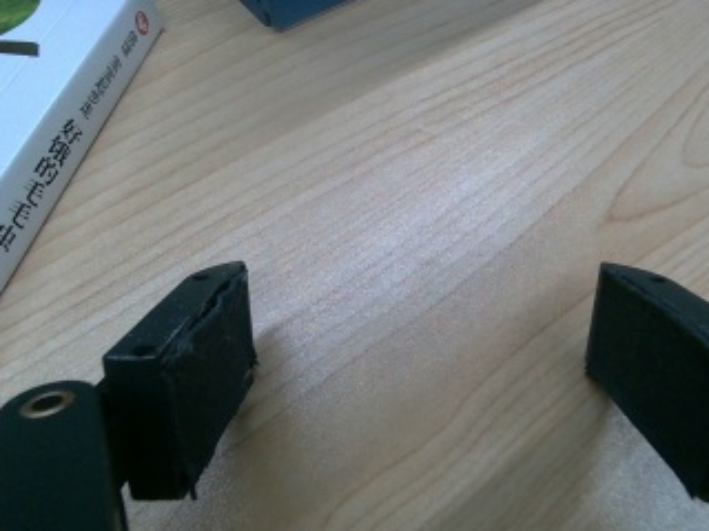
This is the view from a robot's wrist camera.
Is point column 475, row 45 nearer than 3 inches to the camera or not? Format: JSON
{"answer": false}
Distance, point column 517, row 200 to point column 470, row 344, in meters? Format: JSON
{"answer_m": 0.042}
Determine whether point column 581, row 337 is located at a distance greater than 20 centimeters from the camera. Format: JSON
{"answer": false}
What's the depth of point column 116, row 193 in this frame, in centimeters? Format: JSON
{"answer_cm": 12.9}
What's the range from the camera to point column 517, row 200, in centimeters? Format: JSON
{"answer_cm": 12.3}
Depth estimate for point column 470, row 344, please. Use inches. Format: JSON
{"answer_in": 4.1}
